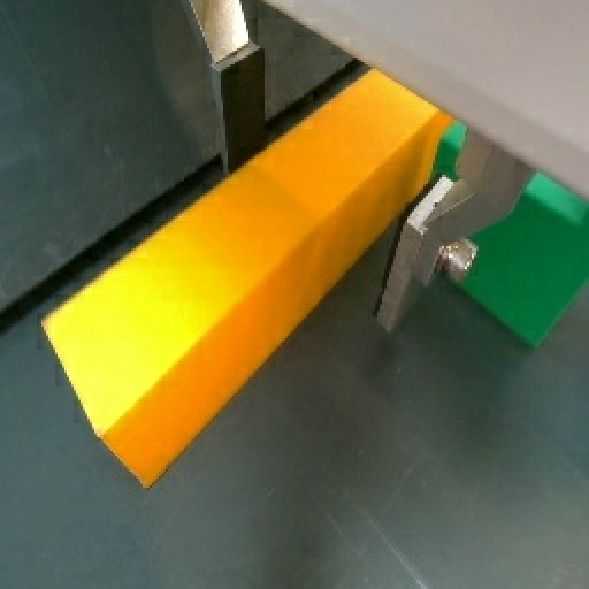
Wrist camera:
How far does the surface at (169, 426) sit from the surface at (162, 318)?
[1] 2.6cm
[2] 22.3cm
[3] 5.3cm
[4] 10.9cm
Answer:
[1]
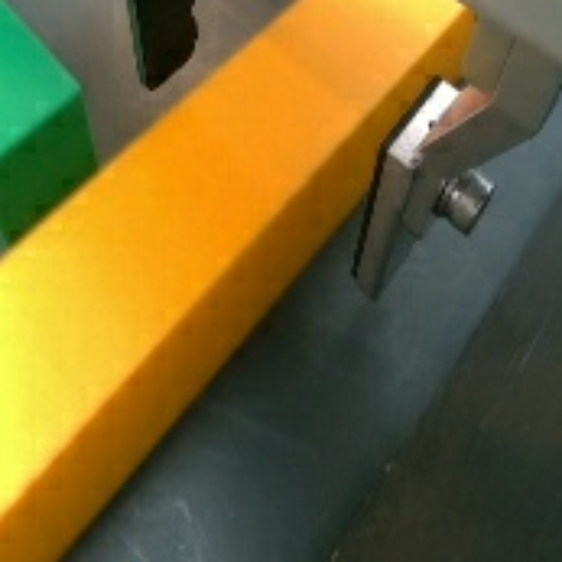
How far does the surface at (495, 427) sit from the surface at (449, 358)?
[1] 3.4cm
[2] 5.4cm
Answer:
[1]
